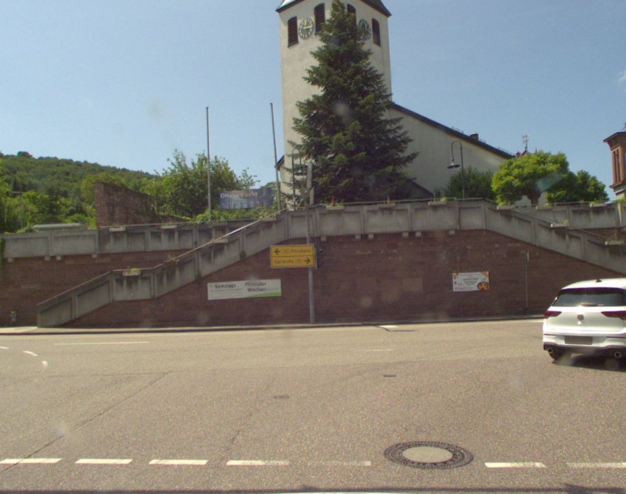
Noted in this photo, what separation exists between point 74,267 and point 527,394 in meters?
27.3

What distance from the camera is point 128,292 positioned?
26.7m

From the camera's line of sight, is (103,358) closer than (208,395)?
No

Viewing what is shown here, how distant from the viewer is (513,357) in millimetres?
10475

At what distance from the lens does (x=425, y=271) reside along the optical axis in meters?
26.4

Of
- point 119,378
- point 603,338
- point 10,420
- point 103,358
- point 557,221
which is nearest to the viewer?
point 10,420

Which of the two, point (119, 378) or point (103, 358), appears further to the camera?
point (103, 358)

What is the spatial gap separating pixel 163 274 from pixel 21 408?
19.7 m

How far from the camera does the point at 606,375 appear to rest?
8.38m

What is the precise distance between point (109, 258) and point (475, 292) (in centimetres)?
1880

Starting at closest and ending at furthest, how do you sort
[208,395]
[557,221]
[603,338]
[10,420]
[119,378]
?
[10,420] → [208,395] → [603,338] → [119,378] → [557,221]

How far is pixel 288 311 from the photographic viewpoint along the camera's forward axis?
2622cm

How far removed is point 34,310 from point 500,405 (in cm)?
2860

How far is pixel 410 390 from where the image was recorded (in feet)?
25.2

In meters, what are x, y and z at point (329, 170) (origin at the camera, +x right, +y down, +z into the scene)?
(0.94, -4.25, 32.32)

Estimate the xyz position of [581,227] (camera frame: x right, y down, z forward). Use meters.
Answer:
(13.85, -0.96, 28.87)

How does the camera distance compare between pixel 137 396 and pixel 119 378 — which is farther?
pixel 119 378

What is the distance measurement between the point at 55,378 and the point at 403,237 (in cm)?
1889

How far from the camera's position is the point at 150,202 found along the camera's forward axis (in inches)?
1582

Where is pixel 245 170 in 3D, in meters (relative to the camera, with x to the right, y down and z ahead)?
(-5.80, -6.41, 48.82)

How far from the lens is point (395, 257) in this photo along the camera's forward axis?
26.5 meters

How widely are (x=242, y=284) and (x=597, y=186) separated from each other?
27.7 meters

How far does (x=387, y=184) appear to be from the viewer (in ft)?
104
